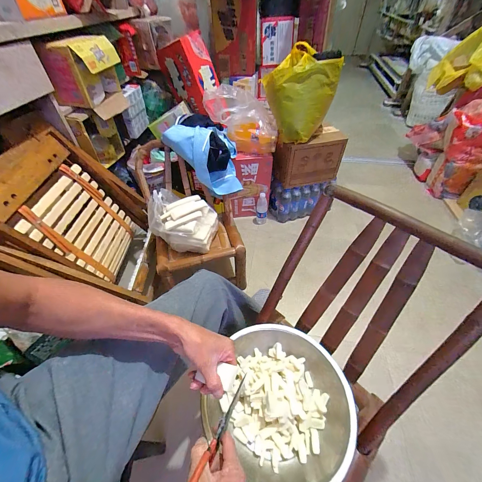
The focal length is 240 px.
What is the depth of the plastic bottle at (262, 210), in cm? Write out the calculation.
Edges: (263, 192), (260, 224)
True size ≈ 19.6 cm
Size in the image = √((263 − 260)² + (224 − 192)²) = 32 px
Distance from the camera = focal length × true size ÷ size in the image = 240 × 19.6 ÷ 32 = 147.0 cm
